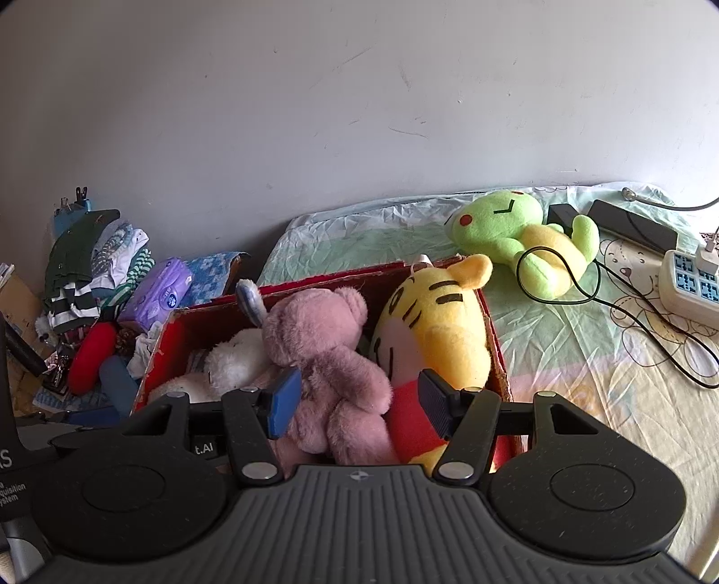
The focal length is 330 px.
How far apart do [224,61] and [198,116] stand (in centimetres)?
12.3

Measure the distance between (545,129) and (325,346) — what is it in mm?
515

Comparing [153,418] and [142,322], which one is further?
[142,322]

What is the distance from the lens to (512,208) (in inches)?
14.76

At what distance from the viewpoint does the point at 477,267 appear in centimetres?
20.7

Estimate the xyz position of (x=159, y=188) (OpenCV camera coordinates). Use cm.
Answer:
(-45.9, -23.3, 64.0)

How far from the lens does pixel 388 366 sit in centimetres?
21.5

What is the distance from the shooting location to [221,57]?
0.43m

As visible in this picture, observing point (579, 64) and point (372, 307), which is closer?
point (372, 307)

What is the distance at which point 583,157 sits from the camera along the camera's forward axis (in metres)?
0.47

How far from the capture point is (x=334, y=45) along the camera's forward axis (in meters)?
0.41

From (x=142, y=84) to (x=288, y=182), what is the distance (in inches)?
15.05

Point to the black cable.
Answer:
(647,333)

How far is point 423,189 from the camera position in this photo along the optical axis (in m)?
0.57

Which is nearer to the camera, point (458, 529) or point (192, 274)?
point (458, 529)

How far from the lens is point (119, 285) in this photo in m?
0.56

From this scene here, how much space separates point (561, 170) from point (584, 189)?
2.35 inches

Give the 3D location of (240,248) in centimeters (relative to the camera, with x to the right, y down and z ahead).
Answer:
(-27.7, -9.9, 73.3)

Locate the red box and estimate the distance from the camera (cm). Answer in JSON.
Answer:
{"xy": [180, 324], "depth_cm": 31.1}
